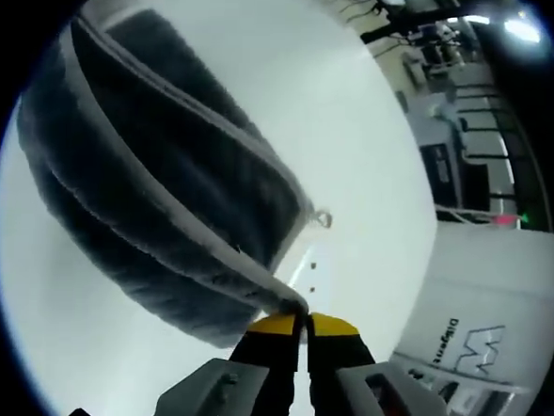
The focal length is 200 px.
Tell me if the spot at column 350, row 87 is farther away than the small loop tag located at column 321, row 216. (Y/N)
Y
